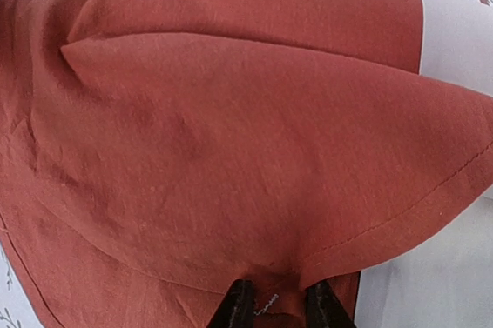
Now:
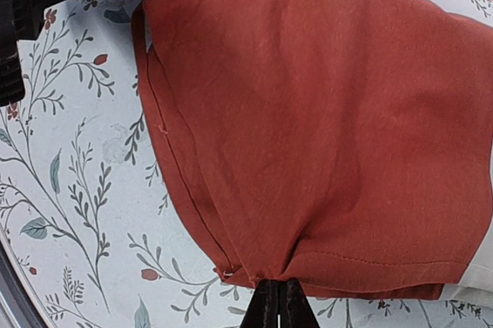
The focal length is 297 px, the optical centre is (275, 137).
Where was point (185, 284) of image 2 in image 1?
out of view
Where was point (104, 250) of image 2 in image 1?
out of view
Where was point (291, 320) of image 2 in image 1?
on the gripper
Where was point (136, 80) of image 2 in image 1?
out of view
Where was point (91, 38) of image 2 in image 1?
out of view
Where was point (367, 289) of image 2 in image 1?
moved
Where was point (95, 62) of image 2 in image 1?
out of view
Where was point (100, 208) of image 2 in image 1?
out of view
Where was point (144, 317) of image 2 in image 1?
out of view
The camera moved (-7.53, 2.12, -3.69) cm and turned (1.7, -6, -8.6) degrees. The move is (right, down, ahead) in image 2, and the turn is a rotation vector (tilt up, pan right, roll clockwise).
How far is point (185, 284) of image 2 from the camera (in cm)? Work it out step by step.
In image 1: out of view, so can't triangulate
Estimated depth ≈ 13.6 cm
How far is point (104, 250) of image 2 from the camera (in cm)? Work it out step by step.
In image 1: out of view, so can't triangulate
Estimated depth ≈ 14.3 cm
